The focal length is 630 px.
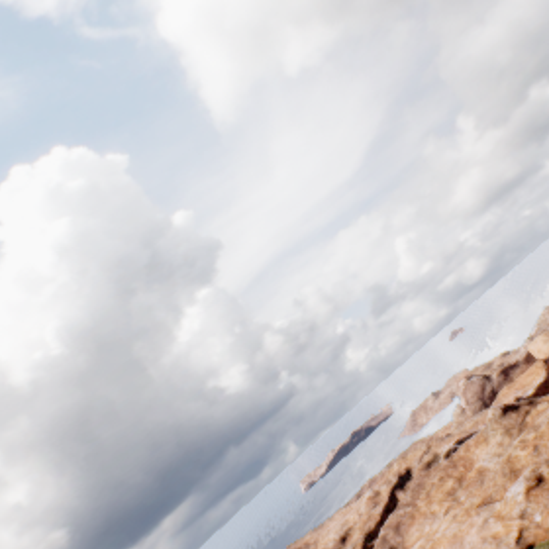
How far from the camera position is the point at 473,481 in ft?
184

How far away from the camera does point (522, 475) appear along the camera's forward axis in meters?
41.3

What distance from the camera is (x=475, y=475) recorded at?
2252 inches

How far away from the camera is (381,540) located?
57108 millimetres

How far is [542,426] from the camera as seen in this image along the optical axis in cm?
4639

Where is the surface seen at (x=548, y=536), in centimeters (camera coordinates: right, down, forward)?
(1650, 1582, 3556)

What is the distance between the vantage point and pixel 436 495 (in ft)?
194

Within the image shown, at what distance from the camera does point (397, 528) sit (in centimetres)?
5729

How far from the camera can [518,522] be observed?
38.6 meters

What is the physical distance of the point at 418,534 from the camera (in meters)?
53.6
